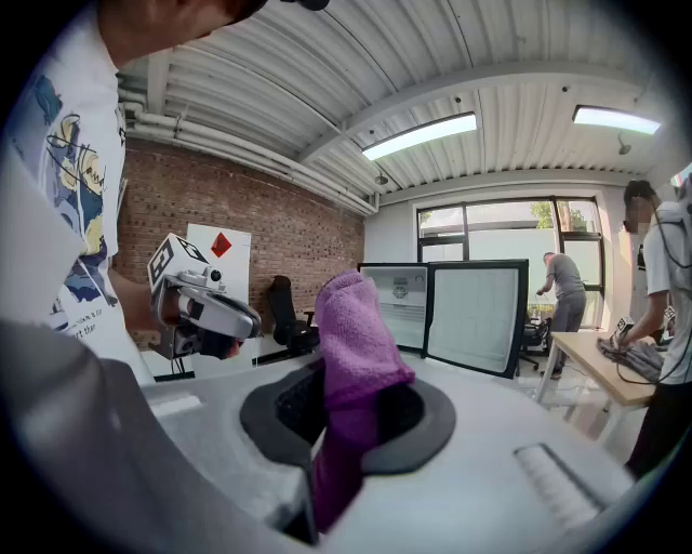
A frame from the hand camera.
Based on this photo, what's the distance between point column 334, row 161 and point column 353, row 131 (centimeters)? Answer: about 84.3 cm
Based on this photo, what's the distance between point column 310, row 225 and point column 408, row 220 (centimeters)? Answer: about 178.5 cm
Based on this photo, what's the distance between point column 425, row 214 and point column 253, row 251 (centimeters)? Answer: about 296.7 cm
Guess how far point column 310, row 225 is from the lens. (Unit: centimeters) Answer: about 240.3 cm
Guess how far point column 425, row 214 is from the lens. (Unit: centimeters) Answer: about 290.5 cm
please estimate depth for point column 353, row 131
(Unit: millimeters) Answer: about 1339 mm
